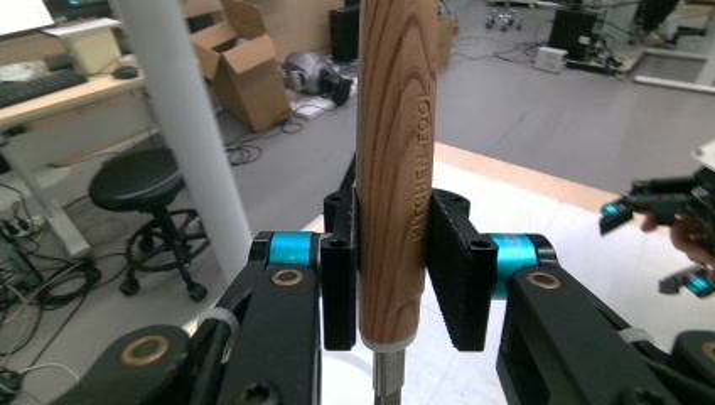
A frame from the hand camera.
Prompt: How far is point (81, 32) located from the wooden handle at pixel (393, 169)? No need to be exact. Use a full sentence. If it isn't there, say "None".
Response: In the real scene, point (81, 32) and the wooden handle at pixel (393, 169) are separated by 168cm, point to point.

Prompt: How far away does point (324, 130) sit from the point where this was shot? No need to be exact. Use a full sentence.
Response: From where the picture was taken, point (324, 130) is about 227cm away.

